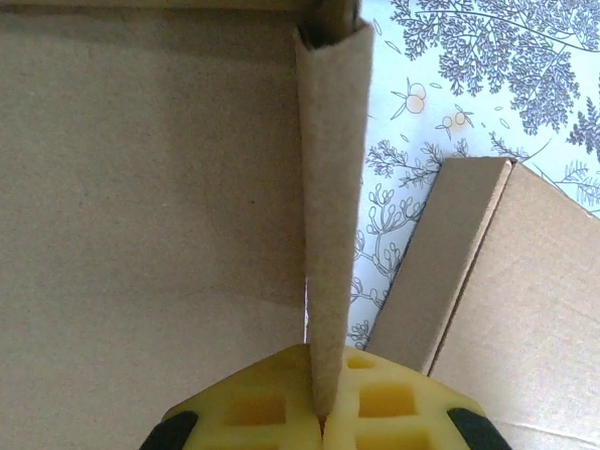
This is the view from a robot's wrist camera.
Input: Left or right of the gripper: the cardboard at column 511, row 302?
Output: right
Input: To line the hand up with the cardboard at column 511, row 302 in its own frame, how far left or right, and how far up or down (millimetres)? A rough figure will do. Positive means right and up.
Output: (90, -41)
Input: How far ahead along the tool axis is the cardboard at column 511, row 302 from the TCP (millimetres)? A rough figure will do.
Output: 77
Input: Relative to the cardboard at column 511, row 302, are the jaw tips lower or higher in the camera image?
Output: lower
